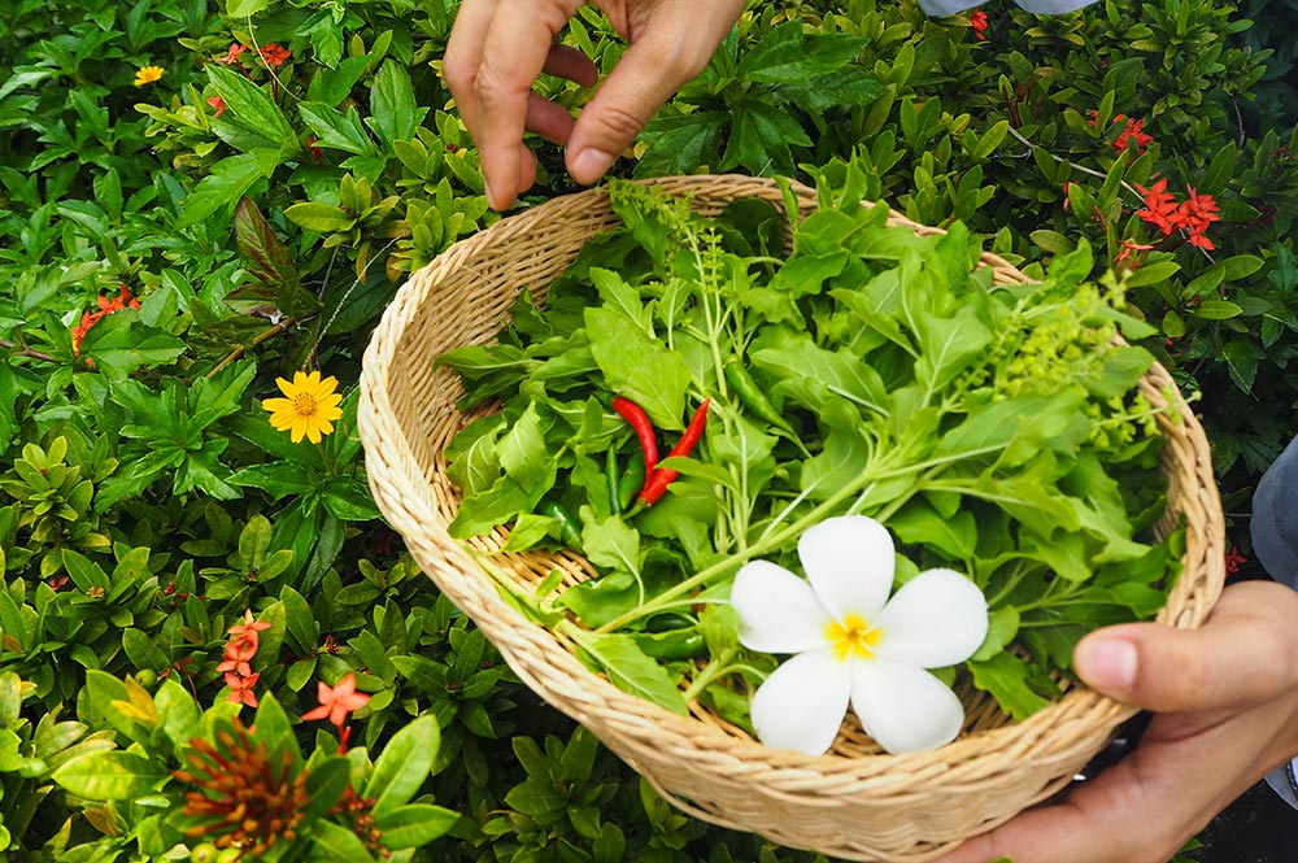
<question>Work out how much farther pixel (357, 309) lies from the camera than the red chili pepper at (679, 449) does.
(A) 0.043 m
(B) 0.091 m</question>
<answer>(B)</answer>
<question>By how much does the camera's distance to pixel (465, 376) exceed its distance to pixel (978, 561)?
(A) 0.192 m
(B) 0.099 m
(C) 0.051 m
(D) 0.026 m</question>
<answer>(B)</answer>
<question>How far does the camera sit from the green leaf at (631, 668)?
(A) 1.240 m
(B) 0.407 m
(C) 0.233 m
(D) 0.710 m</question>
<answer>(B)</answer>
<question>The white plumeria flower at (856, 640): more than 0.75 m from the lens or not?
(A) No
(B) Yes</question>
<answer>(A)</answer>
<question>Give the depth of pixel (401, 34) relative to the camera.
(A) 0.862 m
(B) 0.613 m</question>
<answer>(B)</answer>
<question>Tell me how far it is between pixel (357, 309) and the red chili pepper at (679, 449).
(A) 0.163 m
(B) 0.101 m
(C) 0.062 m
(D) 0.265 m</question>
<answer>(A)</answer>
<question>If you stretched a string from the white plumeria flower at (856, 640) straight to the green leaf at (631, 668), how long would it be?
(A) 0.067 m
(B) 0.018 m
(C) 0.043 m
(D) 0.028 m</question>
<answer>(A)</answer>
